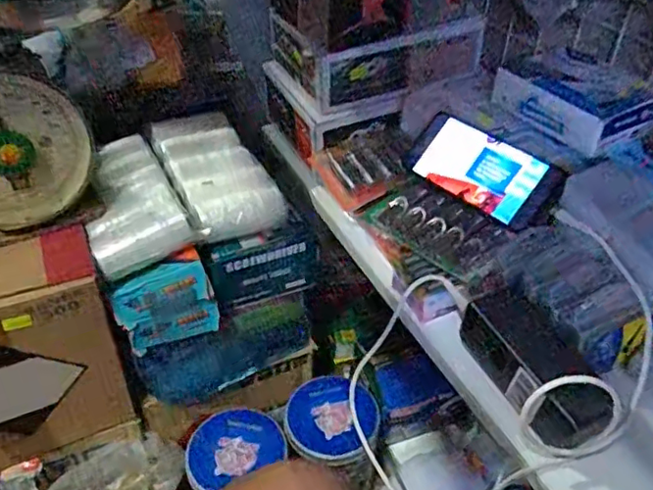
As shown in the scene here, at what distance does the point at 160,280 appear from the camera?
1.818 ft

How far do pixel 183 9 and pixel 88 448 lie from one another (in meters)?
0.534

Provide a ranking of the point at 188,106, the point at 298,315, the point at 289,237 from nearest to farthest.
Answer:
the point at 289,237, the point at 298,315, the point at 188,106

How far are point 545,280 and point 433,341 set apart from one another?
0.122 meters

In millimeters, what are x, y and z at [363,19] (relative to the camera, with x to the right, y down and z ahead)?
(40, -243, 623)

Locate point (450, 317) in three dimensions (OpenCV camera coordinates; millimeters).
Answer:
(120, 70, 561)

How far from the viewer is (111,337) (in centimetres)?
55.7

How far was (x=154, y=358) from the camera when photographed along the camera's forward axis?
0.601m

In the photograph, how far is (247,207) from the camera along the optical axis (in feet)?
1.923

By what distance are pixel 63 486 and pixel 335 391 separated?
0.313 metres

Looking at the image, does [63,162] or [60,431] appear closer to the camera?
[63,162]

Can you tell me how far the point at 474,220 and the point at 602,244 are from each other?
0.391 feet

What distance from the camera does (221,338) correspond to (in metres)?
0.644

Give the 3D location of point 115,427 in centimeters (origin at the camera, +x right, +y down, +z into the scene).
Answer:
(-23.1, 19.9, 63.2)

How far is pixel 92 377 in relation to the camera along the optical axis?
0.576 m

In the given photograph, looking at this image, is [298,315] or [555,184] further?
[298,315]

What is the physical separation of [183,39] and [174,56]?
0.025 metres

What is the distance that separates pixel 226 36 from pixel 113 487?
1.864ft

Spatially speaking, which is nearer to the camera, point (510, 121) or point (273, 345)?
point (510, 121)

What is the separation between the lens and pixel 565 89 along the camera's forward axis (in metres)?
0.568

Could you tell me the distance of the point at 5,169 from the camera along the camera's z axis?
517mm

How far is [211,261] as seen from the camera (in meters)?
0.581

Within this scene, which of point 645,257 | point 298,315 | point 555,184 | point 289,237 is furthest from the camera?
point 298,315
